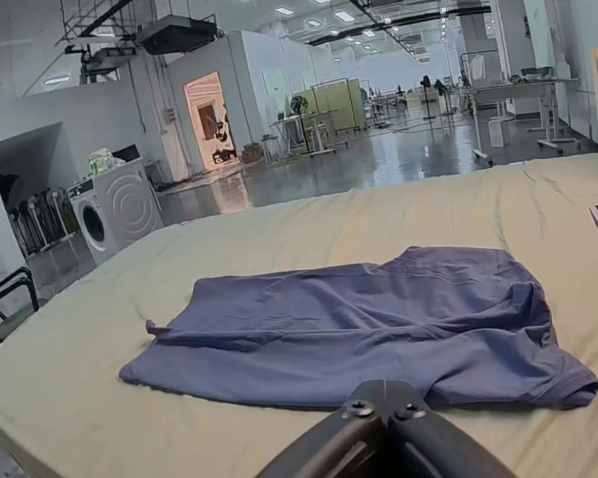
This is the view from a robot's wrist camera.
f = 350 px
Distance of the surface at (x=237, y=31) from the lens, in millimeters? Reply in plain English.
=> The camera sees the surface at (x=237, y=31) at a depth of 6657 millimeters.
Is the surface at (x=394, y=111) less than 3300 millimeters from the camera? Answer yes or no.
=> No.
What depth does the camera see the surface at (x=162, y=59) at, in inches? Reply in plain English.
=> In this image, the depth of the surface at (x=162, y=59) is roughly 290.3 inches.
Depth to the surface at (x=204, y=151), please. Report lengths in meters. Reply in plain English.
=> From where the picture was taken, the surface at (x=204, y=151) is about 7.861 meters away.
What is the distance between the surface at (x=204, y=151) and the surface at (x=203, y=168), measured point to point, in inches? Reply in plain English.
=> The distance from the surface at (x=204, y=151) to the surface at (x=203, y=168) is 15.1 inches.
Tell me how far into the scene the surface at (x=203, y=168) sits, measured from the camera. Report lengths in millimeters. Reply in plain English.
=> The camera is separated from the surface at (x=203, y=168) by 7876 millimeters.
